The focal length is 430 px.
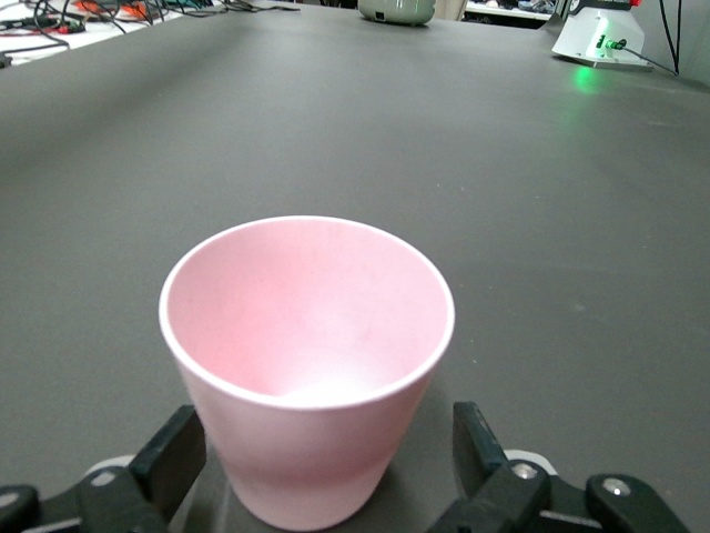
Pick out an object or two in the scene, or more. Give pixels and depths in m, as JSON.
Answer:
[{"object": "cup", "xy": [305, 322], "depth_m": 0.157}]

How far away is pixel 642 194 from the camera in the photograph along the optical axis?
0.394 metres

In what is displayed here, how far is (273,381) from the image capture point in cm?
16.3

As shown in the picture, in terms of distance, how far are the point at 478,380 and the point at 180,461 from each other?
0.130m

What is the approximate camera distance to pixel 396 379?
144 mm

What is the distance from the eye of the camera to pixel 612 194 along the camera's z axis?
0.388m

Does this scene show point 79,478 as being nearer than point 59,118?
Yes

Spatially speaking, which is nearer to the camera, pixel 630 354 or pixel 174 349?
pixel 174 349

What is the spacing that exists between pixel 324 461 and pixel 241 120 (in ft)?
1.436

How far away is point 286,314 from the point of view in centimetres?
15.3

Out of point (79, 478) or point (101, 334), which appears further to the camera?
point (101, 334)

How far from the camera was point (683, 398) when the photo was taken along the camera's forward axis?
0.656ft

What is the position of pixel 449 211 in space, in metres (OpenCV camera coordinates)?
(0.071, -0.046, 0.334)

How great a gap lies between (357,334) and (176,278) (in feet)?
0.218

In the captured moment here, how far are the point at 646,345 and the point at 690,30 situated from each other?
106.0cm

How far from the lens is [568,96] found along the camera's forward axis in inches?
27.79

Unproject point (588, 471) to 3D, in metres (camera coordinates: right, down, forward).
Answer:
(0.089, 0.078, 0.166)

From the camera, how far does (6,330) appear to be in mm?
197
